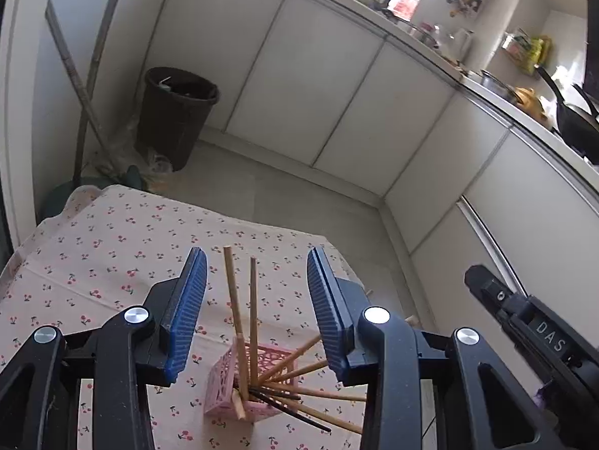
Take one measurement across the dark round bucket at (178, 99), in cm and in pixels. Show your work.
Real span ≈ 21.3 cm
Edge pixels: (142, 101), (201, 130)
Apparent span = √((201 - 142)² + (130 - 101)²) = 66 px
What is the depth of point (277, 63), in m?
1.094
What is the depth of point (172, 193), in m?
0.985
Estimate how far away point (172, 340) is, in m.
0.074
